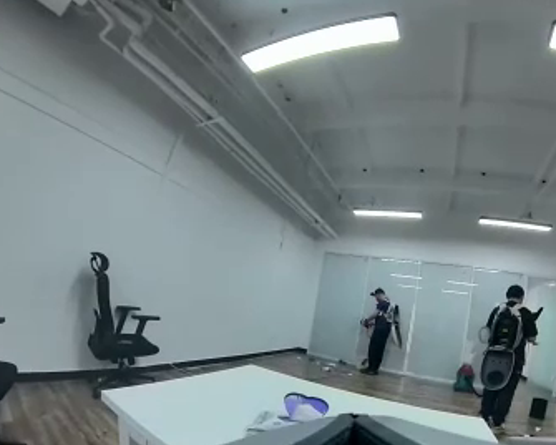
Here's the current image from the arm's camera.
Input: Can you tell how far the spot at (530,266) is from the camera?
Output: approx. 3.13 m
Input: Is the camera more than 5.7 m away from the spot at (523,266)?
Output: no
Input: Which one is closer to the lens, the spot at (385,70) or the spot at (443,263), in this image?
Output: the spot at (385,70)
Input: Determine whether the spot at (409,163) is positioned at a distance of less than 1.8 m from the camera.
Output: no
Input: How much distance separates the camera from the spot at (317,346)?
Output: approx. 4.72 m
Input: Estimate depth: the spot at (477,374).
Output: approx. 2.87 m
